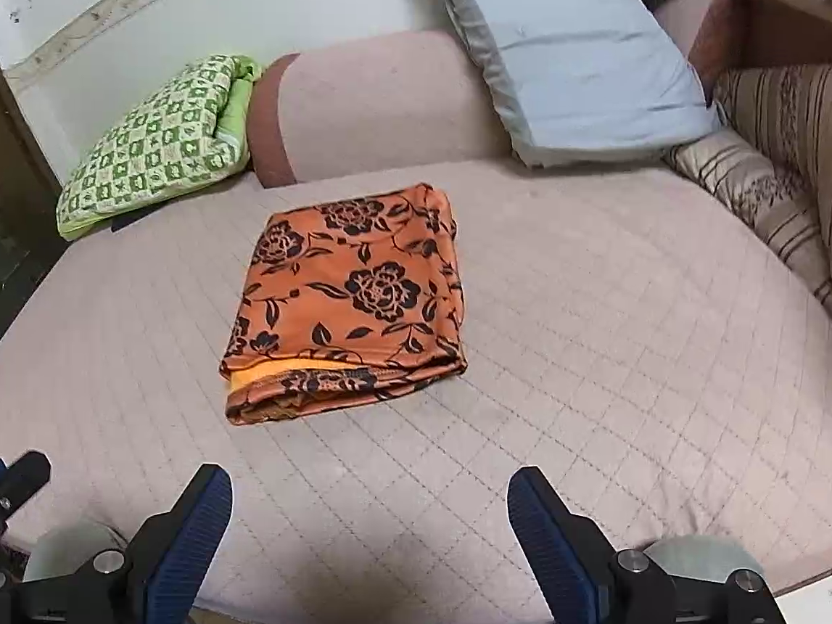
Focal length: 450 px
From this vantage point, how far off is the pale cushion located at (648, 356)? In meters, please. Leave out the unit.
0.351
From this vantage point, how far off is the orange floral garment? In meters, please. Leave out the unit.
0.435
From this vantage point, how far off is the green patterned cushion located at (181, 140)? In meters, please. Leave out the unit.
0.765
